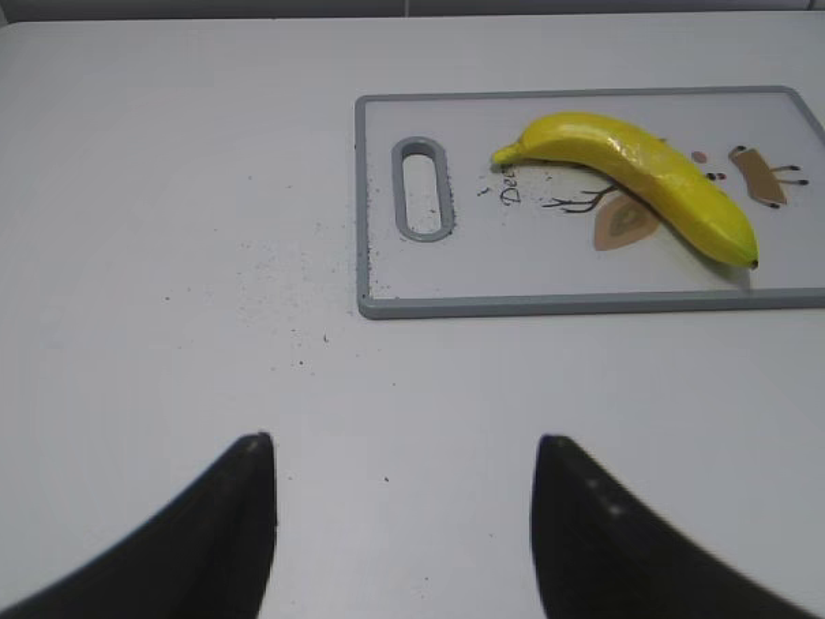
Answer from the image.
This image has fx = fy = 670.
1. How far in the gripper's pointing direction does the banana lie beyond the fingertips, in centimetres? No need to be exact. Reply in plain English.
Depth-wise, along the approach, the banana lies in front of the fingers by 37 centimeters.
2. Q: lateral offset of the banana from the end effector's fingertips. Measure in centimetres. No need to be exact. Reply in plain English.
The side offset from the fingertips to the banana works out to 14 centimeters to the right.
